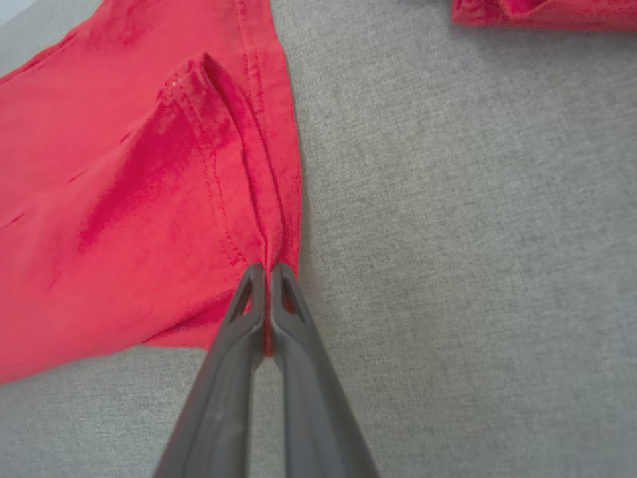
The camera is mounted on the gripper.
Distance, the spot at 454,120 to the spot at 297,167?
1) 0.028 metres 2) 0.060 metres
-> 2)
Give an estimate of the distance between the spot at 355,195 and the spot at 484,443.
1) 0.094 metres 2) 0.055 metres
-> 1)
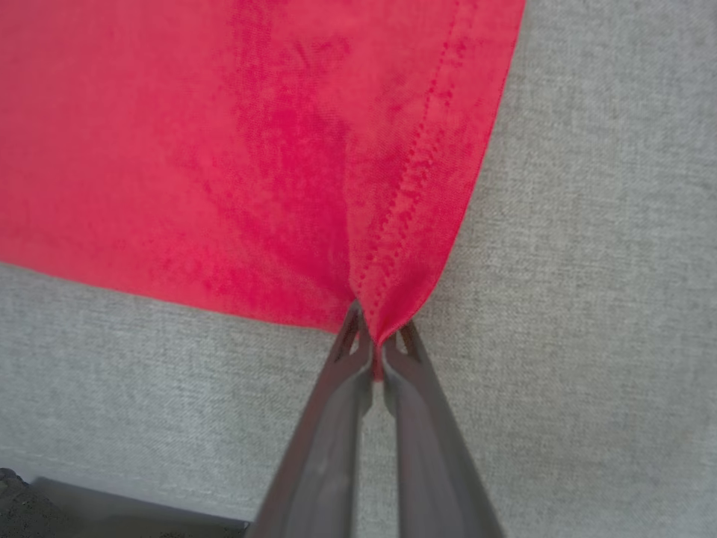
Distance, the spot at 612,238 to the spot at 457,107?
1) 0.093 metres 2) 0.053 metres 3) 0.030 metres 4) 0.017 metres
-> 2)
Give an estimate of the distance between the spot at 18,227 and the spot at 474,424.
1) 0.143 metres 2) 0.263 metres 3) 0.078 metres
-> 1)
